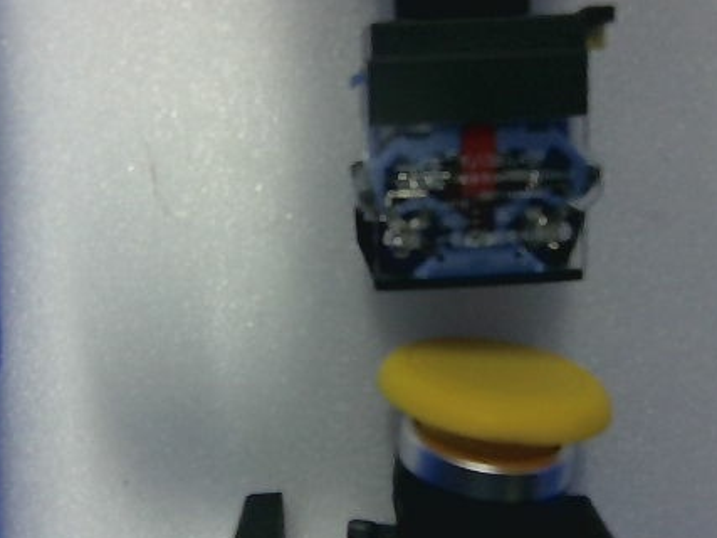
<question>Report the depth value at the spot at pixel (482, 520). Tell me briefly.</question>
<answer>The depth is 12.9 cm.</answer>
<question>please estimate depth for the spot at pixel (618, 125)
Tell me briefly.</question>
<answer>Depth: 14.8 cm.</answer>
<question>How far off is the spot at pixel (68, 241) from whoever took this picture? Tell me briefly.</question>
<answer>Its depth is about 15.3 cm.</answer>
